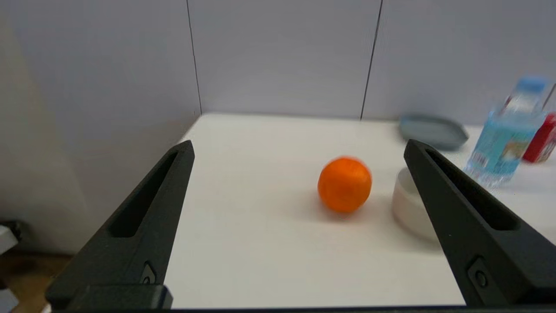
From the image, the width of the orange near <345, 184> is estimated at 72 mm.
